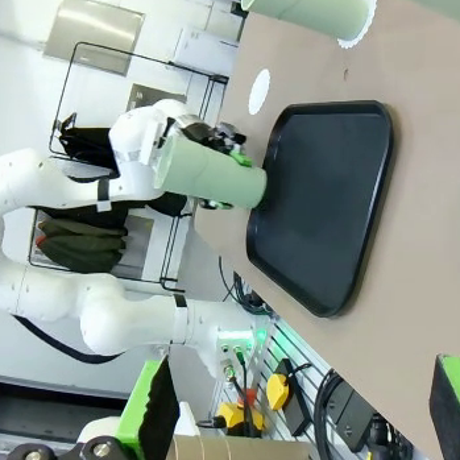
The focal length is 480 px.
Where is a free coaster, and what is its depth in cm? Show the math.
Location: (258, 90)
Endpoints: (251, 114), (266, 69)
Span in pixels = √((266 − 251)² + (114 − 69)²) = 47 px
Physical span ≈ 9.7 cm
Distance = focal length × physical span / span in pixels = 480 × 9.7 / 47 = 99.1 cm
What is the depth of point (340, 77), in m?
0.648
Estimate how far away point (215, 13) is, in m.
4.171
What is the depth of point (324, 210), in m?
0.618
